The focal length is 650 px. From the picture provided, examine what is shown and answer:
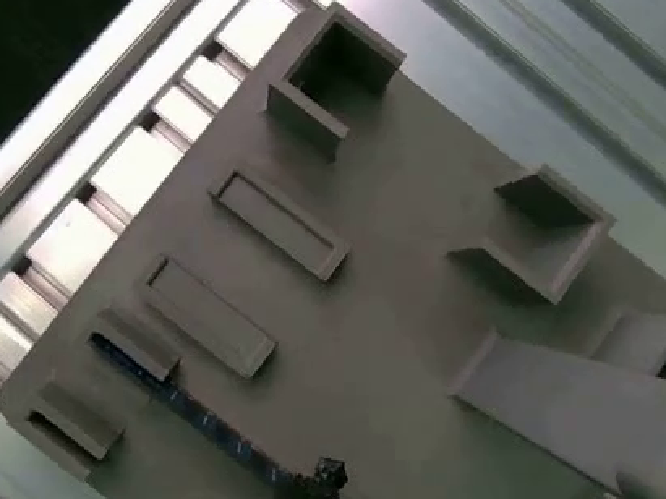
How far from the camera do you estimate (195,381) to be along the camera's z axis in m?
0.252

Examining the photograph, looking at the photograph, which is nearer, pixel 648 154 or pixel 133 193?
pixel 133 193

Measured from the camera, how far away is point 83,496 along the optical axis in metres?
0.249

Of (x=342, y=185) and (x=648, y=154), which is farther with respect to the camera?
(x=648, y=154)

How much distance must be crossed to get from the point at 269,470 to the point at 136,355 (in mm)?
66

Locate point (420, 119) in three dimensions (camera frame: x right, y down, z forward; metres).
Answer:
(0.035, -0.053, 0.267)

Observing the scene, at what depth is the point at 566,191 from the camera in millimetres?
233

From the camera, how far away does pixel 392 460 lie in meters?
0.261

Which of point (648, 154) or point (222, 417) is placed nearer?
point (222, 417)

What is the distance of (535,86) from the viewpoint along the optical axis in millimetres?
281

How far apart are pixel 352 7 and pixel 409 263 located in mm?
110

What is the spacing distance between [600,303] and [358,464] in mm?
118

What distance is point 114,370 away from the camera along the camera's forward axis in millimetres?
248

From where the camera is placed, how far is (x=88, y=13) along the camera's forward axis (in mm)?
1027

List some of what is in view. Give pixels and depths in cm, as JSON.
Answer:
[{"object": "grey holder", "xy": [396, 342], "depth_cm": 26.2}, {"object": "ram", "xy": [172, 394], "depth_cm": 23.4}]

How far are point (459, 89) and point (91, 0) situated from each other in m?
0.948

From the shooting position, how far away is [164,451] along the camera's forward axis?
9.84 inches

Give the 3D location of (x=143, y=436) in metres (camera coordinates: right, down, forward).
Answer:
(-0.075, 0.074, 0.249)
